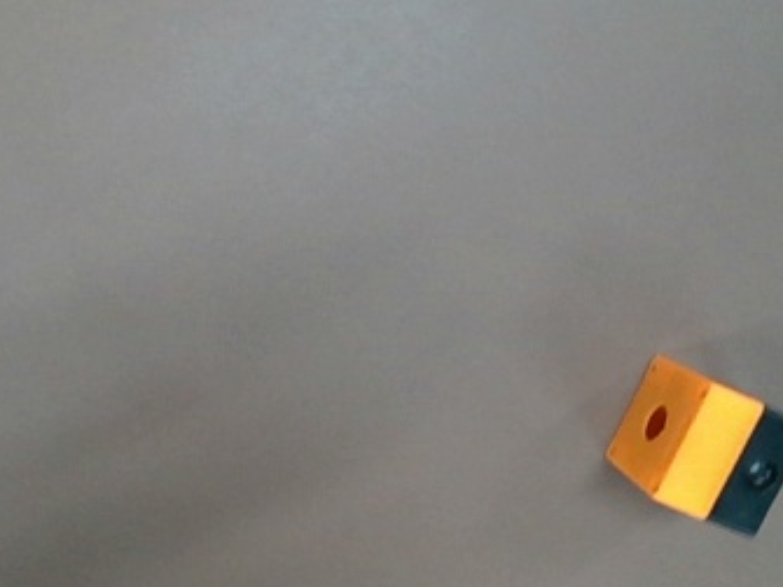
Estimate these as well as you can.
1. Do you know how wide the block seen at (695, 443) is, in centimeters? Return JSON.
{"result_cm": 9.2}
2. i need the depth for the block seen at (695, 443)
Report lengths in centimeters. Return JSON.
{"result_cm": 48.2}
